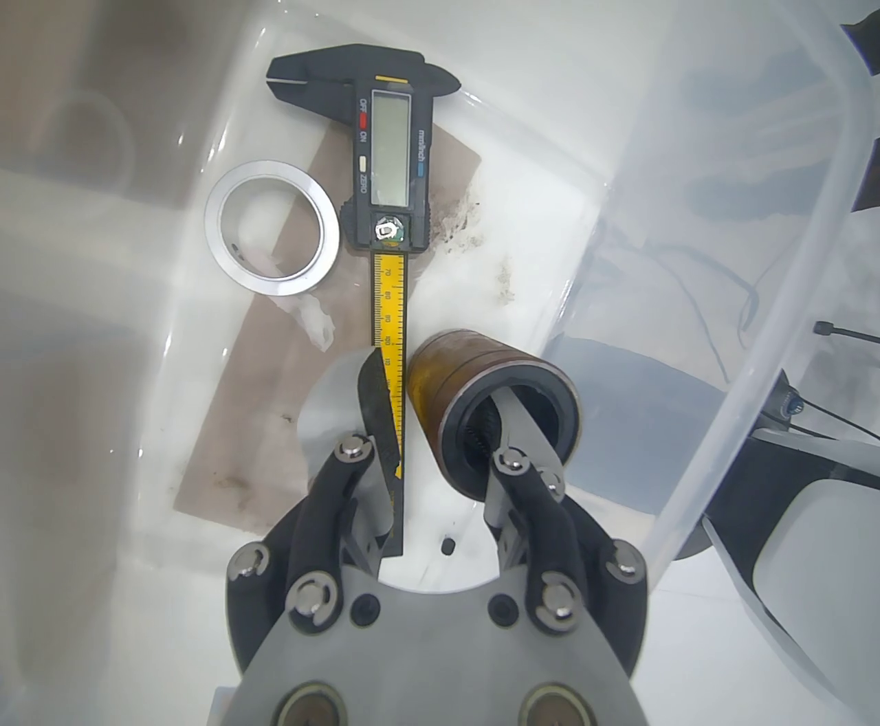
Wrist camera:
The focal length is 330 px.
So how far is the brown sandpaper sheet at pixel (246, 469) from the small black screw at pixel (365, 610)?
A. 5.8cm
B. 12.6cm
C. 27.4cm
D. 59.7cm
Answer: B
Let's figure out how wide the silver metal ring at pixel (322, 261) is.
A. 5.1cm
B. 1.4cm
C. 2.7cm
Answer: A
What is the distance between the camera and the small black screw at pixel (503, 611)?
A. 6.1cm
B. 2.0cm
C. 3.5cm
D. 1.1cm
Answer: A
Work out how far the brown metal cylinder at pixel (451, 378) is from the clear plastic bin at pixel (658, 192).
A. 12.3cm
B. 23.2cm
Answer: A
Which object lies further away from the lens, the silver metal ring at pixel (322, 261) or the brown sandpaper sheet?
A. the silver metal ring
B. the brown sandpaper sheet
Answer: B
